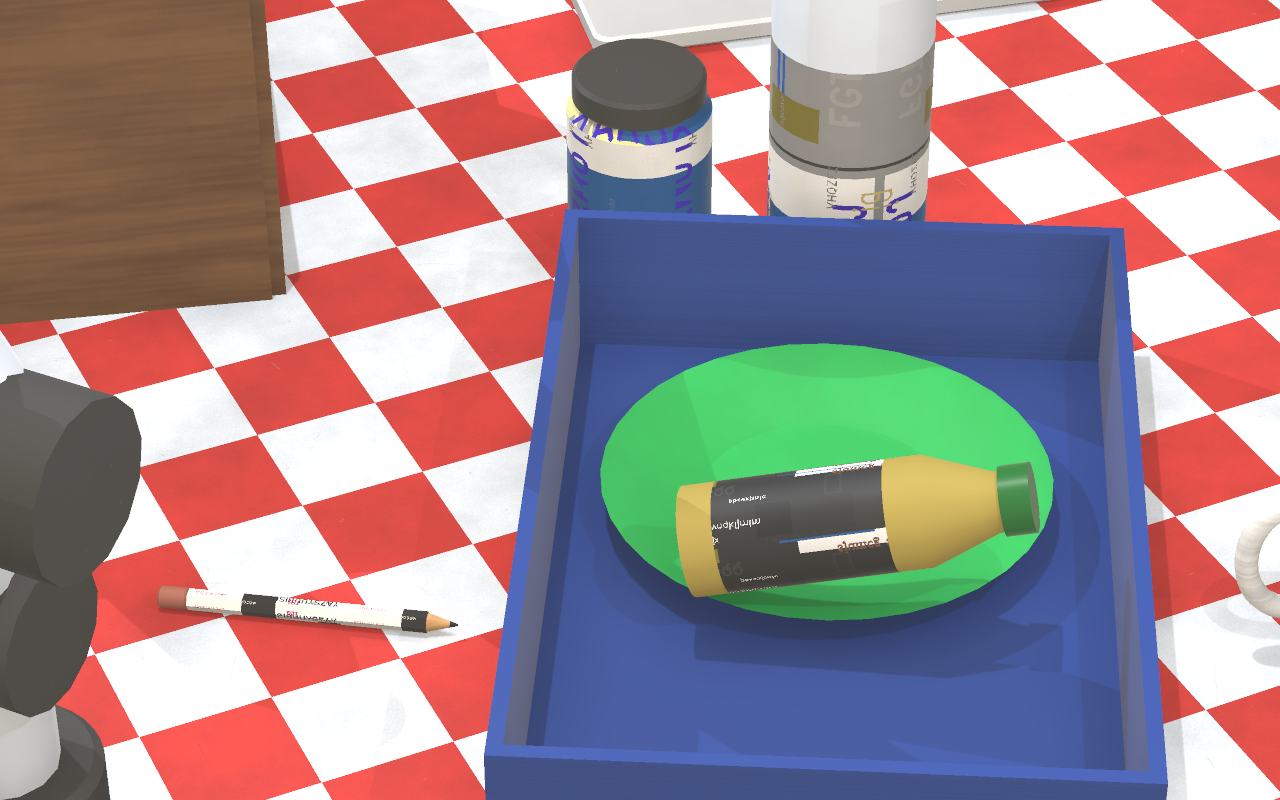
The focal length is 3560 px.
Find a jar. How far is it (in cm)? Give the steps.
Location: (639, 129)
Edges: (638, 211), (640, 38)
Size in the image = √((640 - 638)² + (211 - 38)²) = 173 px
Physical size ≈ 8.6 cm
Distance = focal length × physical size / size in the image = 3560 × 8.6 / 173 = 177.0 cm
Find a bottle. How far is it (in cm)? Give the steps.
Location: (845, 521)
Edges: (678, 542), (1037, 497)
Size in the image = √((1037 - 678)² + (542 - 497)²) = 362 px
Physical size ≈ 15.1 cm
Distance = focal length × physical size / size in the image = 3560 × 15.1 / 362 = 148.5 cm
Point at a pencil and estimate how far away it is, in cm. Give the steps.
Location: (300, 609)
Edges: (157, 595), (457, 625)
Size in the image = √((457 - 157)² + (625 - 595)²) = 301 px
Physical size ≈ 13.2 cm
Distance = focal length × physical size / size in the image = 3560 × 13.2 / 301 = 156.1 cm
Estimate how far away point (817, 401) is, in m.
1.65
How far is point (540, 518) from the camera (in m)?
1.51
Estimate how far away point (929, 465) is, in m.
1.48
